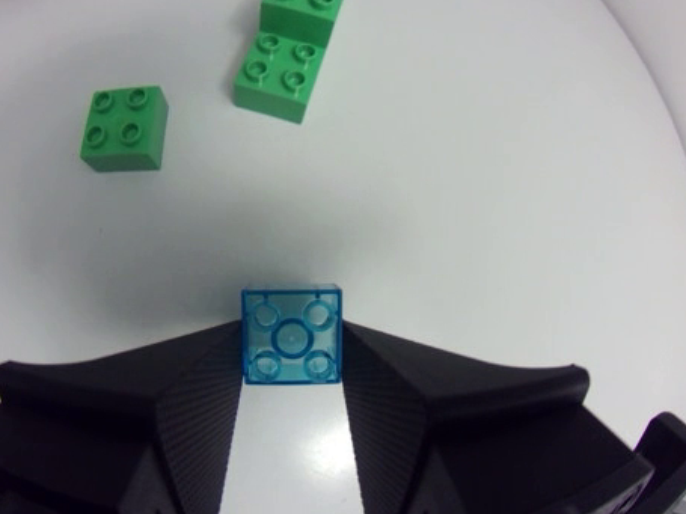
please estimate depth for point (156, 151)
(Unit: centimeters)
11.7 centimeters
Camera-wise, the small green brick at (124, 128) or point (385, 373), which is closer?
point (385, 373)
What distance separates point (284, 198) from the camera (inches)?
5.5 inches
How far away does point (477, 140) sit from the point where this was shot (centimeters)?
16.8 centimeters
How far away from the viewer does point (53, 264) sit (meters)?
0.110 meters
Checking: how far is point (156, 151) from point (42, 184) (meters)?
0.064 meters
